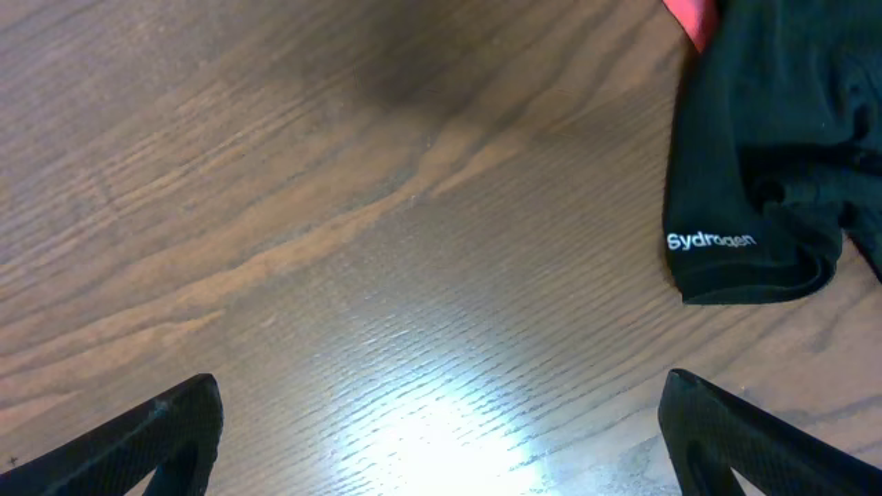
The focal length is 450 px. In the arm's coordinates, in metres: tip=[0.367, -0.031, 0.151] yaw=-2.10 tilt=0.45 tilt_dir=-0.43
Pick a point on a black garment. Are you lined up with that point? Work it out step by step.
Black garment: at (776, 171)
Going straight down, the gripper lands at: (451, 311)
Offset right in the picture ≈ 0.167 m
Offset up in the picture ≈ 0.077 m
Picture right, in the arm's axes = (cos(yaw), sin(yaw)) = (cos(-2.10), sin(-2.10)) = (-0.505, -0.863)
Picture up, in the arm's axes = (-sin(yaw), cos(yaw)) = (0.863, -0.505)
Move = offset right × picture right + offset up × picture up = 0.167 × (-0.505, -0.863) + 0.077 × (0.863, -0.505) = (-0.018, -0.183) m
Target = tip + move = (0.367, -0.031) + (-0.018, -0.183) = (0.349, -0.214) m
Distance to move = √((-0.018)² + (-0.183)²) = 0.184 m
Lined up (within 0.02 m)? 0.184 ≥ 0.02, so no
